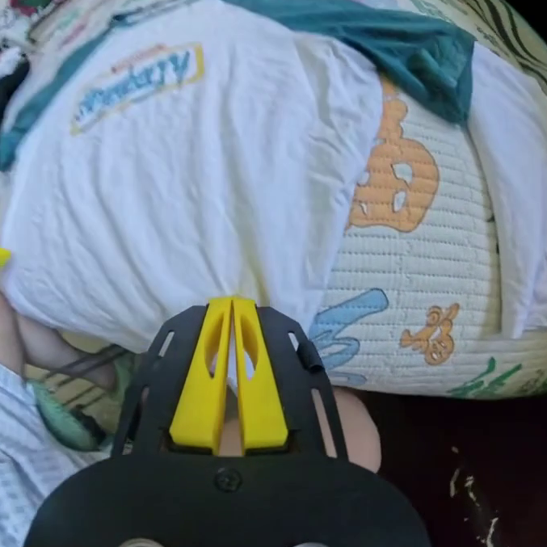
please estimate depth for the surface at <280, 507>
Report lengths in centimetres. 3.3 cm
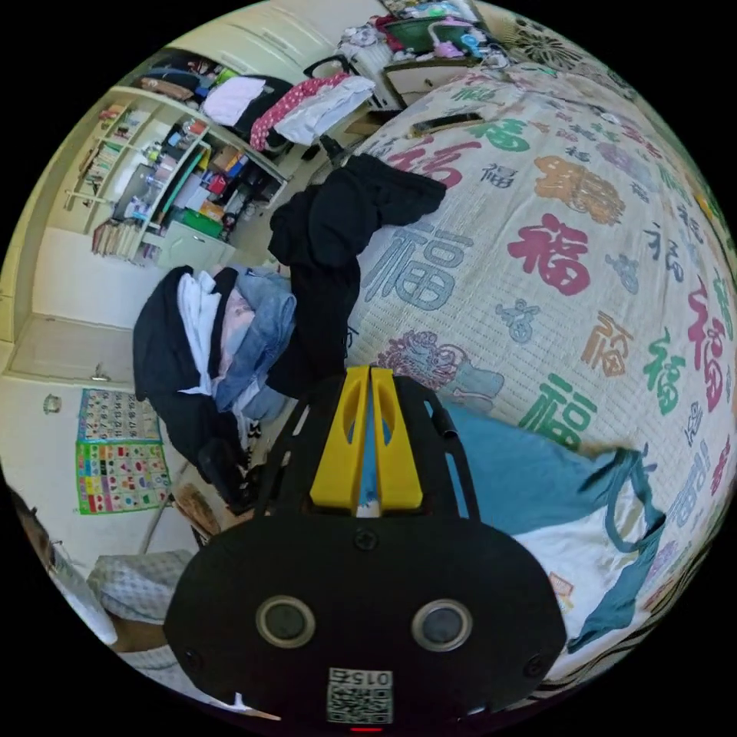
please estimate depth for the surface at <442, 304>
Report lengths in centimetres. 30.5 cm
